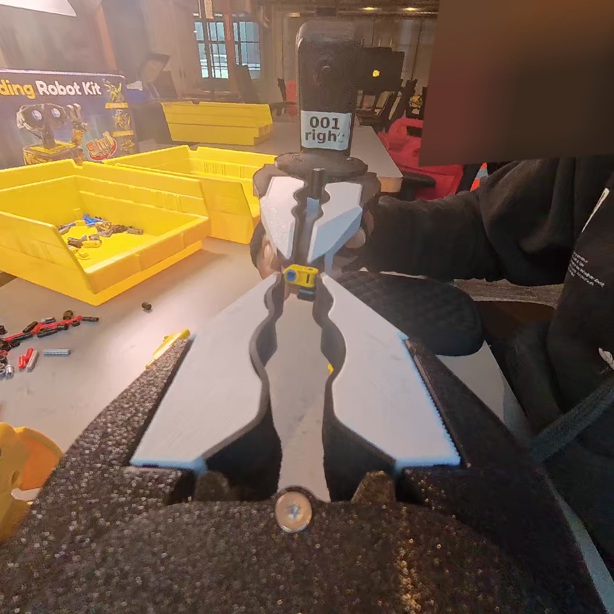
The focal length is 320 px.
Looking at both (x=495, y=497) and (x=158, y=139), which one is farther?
(x=158, y=139)

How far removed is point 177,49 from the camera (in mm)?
4211

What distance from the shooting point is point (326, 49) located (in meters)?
0.21

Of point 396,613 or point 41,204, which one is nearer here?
point 396,613

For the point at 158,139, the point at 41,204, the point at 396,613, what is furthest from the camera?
the point at 158,139

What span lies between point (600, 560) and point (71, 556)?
0.866 feet

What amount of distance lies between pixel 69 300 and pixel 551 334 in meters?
0.51

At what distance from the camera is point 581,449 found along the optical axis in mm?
191

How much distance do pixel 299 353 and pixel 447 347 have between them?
146 millimetres

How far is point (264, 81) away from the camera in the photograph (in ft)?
15.86

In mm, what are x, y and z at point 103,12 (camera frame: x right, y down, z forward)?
(-374, -541, 582)

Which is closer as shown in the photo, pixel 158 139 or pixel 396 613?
pixel 396 613

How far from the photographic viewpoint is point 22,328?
329mm

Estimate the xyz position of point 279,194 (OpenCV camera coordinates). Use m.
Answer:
(-0.018, -0.072, 0.202)

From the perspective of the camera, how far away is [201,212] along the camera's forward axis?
473 mm

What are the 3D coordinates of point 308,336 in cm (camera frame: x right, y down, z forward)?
(0.1, 3.2, 33.6)

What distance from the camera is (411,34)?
506.9 cm

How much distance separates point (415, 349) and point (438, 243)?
0.31 metres

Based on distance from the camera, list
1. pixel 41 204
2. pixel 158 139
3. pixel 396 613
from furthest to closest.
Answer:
pixel 158 139
pixel 41 204
pixel 396 613

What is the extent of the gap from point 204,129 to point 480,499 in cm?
112.0

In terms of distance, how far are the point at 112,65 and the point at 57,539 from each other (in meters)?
0.82

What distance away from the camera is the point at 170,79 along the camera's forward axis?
4065 mm

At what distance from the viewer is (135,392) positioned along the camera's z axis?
77 mm
